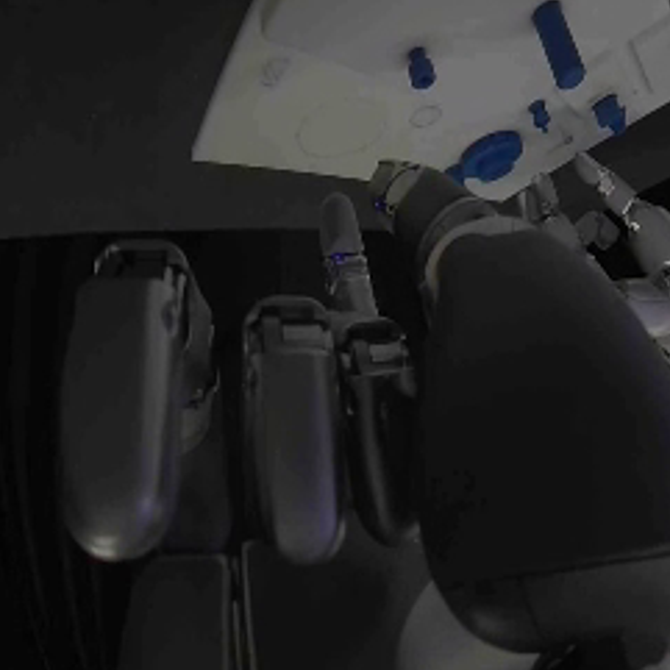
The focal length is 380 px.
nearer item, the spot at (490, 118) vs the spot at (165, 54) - The spot at (165, 54).
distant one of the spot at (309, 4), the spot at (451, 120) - The spot at (451, 120).
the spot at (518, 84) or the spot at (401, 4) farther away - The spot at (518, 84).
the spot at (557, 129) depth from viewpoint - 28.2 cm.
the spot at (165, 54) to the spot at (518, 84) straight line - 21.6 cm.
